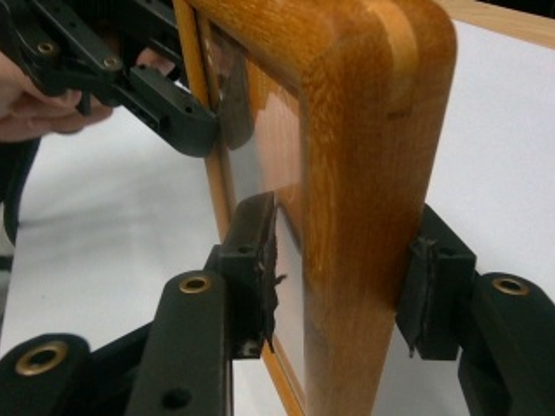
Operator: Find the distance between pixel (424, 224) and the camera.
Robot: Approximately 8.4 centimeters
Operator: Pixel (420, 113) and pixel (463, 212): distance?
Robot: Approximately 19.6 centimeters
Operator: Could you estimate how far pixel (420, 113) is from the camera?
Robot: Approximately 6.1 centimeters
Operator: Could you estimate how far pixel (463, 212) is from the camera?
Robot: Approximately 23.2 centimeters
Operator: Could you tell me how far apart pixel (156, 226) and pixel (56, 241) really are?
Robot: Approximately 9.4 centimeters
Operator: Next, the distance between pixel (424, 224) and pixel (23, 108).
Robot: Approximately 22.5 centimeters
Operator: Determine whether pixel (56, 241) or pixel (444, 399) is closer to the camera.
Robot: Pixel (444, 399)
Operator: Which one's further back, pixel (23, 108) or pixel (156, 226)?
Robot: Pixel (156, 226)
